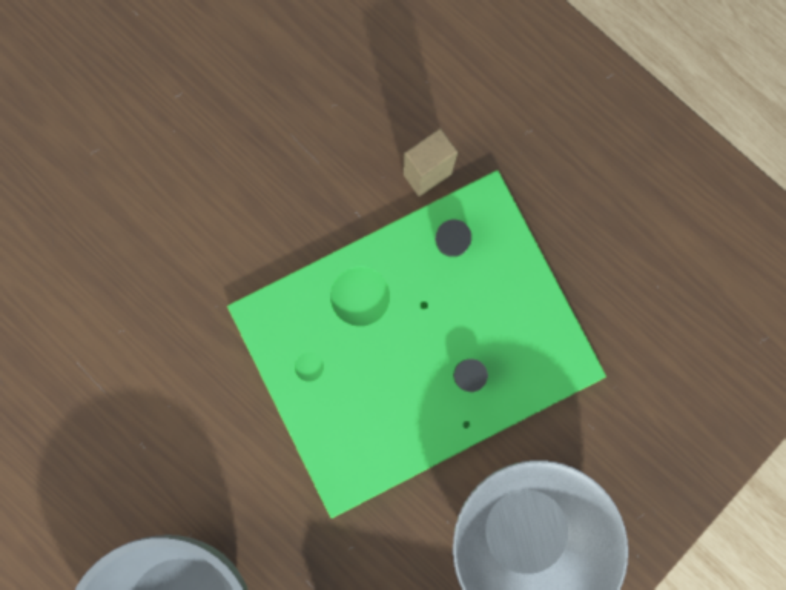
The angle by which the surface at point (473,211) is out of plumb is 90°.
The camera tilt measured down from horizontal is 85°.
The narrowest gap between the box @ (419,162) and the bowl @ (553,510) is 18.4 cm.
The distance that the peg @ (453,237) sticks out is 1.1 cm.
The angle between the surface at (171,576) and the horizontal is 0°.
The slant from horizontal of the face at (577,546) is 49°.
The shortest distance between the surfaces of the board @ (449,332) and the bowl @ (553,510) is 2.7 cm.
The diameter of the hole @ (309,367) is 2.0 cm.
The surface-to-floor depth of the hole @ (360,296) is 0.6 cm.
